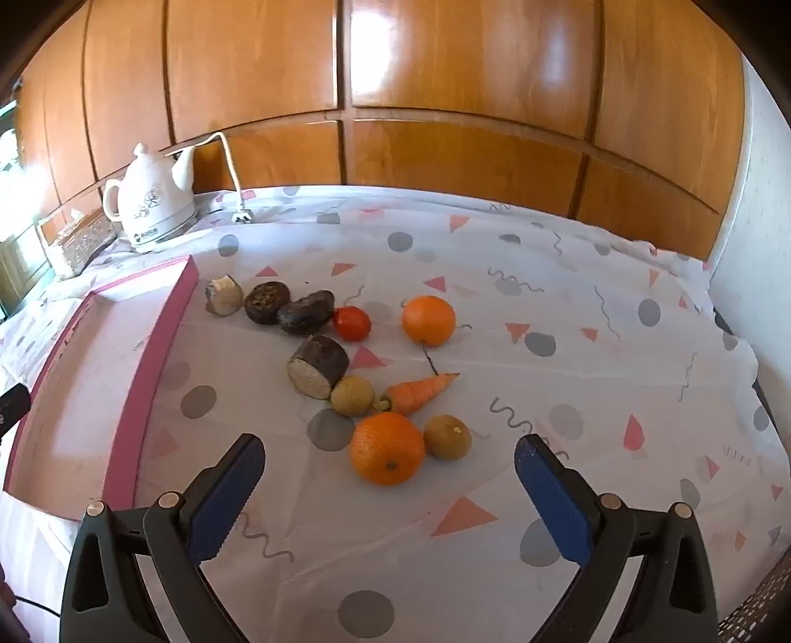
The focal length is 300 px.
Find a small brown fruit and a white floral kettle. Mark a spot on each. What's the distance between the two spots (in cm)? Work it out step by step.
Small brown fruit: at (446, 436), depth ≈ 16.1 cm
White floral kettle: at (154, 190), depth ≈ 34.4 cm
Offset in the image plane ≈ 52.3 cm
Depth offset = 34.4 − 16.1 = 18.3 cm
Straight-line distance = √(offset in the image plane² + depth offset²) = √(52.3² + 18.3²) = 55.4 cm
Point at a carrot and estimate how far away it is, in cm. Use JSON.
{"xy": [402, 398], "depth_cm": 18.4}
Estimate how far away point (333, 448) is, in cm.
17.5
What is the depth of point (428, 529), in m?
0.14
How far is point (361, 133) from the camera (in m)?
0.39
